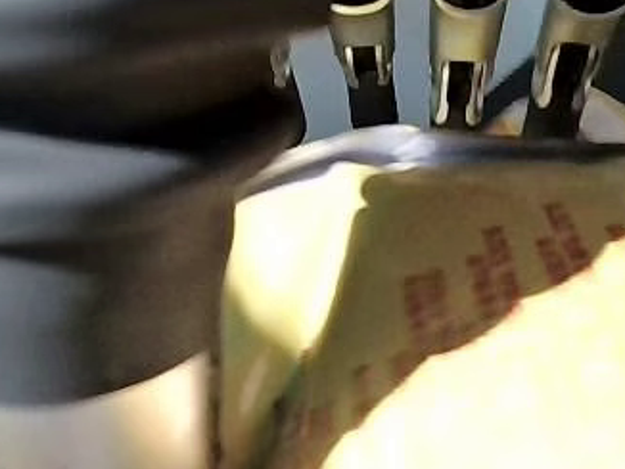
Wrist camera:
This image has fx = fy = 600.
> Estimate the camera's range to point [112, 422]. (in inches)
2.7
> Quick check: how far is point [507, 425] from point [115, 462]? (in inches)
2.0
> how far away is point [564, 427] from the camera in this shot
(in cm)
8.0
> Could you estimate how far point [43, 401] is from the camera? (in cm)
6.5
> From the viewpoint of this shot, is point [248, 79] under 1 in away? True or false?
False
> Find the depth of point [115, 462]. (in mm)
69
